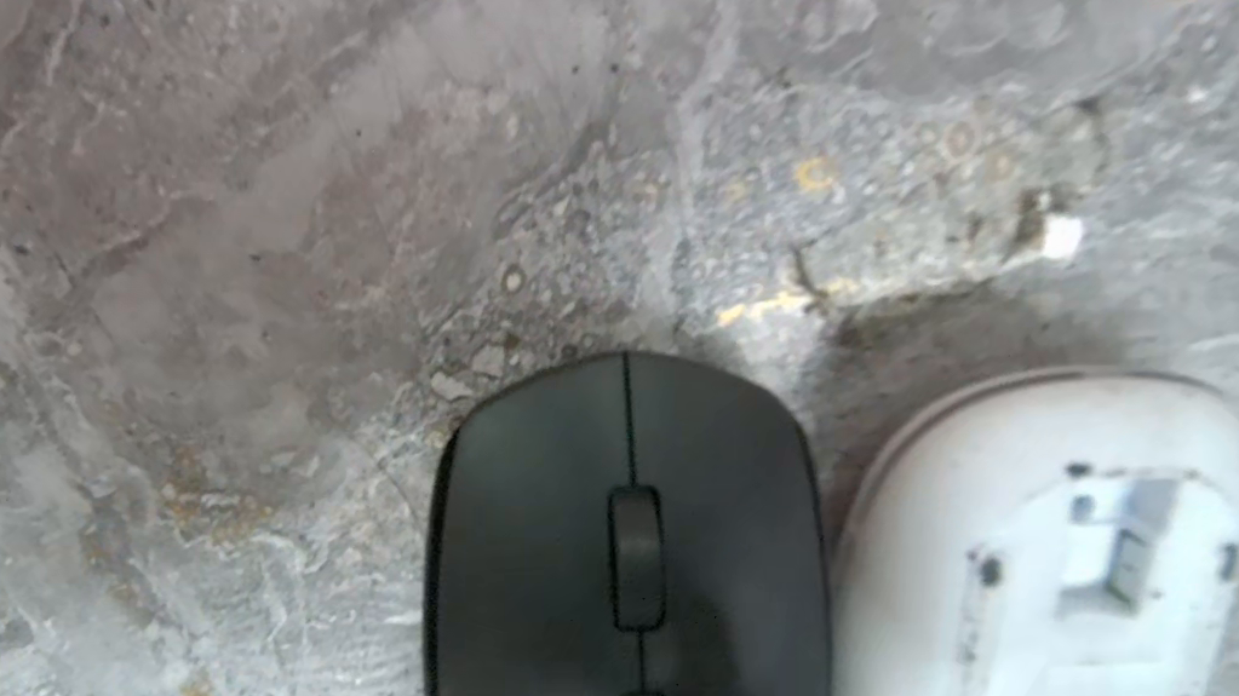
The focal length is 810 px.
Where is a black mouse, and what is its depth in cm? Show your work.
Position in the image: (629, 557)
Endpoints: (426, 669), (829, 669)
Size in the image = 829 - 426 = 403 px
Actual size: about 5.3 cm
Depth = focal length * actual size / size in the image = 810 * 5.3 / 403 = 10.7 cm
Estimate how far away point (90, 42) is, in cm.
10.2
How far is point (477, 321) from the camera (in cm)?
11.6
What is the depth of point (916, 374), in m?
0.122
